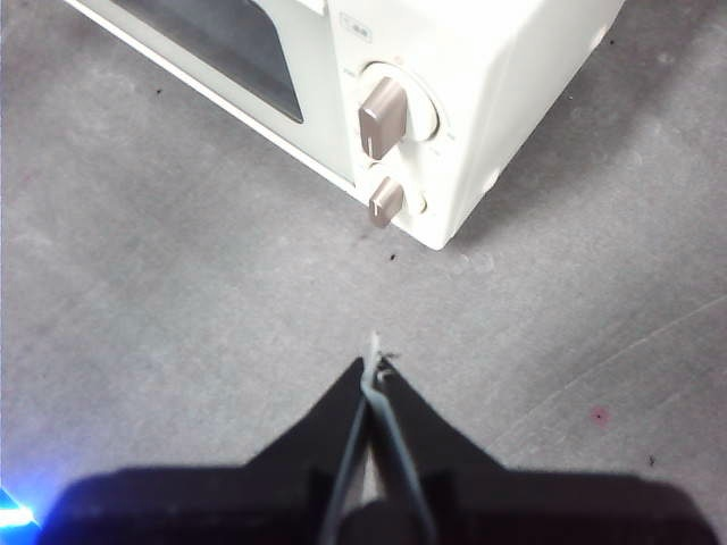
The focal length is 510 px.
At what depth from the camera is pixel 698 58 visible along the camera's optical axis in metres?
0.379

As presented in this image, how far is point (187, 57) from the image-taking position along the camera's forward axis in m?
0.318

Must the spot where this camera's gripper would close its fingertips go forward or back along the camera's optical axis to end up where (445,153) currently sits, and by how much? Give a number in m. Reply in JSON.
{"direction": "forward", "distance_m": 0.072}

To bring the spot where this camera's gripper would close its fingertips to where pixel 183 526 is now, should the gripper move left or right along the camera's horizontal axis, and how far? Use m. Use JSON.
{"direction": "left", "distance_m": 0.019}

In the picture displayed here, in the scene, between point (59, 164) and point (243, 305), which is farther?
point (59, 164)

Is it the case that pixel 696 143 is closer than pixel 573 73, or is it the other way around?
pixel 573 73

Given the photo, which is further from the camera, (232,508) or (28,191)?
(28,191)

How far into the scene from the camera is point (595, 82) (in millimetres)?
374

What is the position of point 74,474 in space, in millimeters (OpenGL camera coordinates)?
(-176, -120, -304)

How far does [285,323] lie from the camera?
12.94 inches

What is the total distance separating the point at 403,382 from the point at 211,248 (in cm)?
26.4

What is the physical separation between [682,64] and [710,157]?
0.077 m

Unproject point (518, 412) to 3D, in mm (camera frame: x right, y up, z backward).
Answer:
(88, -85, -308)

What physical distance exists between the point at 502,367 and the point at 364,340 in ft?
0.287

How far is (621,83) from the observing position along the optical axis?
37.3 cm

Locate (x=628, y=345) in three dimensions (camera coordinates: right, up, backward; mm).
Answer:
(158, -46, -318)

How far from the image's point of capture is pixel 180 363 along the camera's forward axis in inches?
12.68

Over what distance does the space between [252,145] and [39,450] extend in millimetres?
236

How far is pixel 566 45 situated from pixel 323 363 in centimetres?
21.9

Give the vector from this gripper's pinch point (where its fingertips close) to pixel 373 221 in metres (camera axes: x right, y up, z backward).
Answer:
(0.000, 0.052, -0.140)

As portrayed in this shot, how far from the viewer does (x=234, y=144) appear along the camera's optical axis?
0.368 meters

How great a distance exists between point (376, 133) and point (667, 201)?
0.251 meters

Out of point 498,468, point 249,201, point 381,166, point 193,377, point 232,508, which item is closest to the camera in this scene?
point 232,508

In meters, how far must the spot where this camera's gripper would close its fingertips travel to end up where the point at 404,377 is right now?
0.189

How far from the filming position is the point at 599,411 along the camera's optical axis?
307 millimetres

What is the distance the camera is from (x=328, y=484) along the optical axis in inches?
2.79

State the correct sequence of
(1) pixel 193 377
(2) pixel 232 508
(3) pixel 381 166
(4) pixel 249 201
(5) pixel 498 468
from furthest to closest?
1. (4) pixel 249 201
2. (1) pixel 193 377
3. (3) pixel 381 166
4. (5) pixel 498 468
5. (2) pixel 232 508
